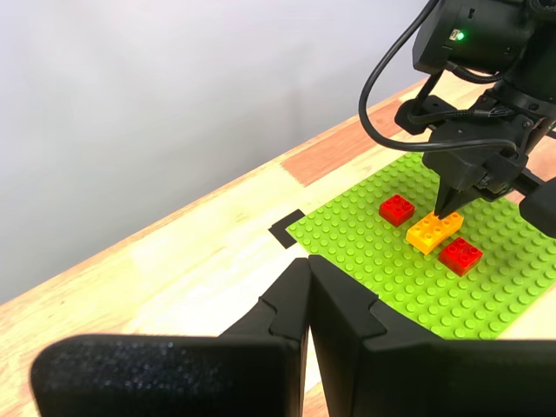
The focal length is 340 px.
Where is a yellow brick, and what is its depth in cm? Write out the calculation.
Location: (431, 230)
Opposite edges: (426, 217), (444, 240)
Size in the image = sqrt((444 - 426)**2 + (240 - 217)**2) = 29 px
Real size ~ 3.3 cm
Distance from the camera = focal length * real size / size in the image = 340 * 3.3 / 29 = 38.7 cm
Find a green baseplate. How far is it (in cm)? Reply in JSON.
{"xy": [473, 306], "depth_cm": 36.3}
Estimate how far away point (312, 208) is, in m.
0.498
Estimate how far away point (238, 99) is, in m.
1.083
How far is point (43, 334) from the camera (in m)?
0.419
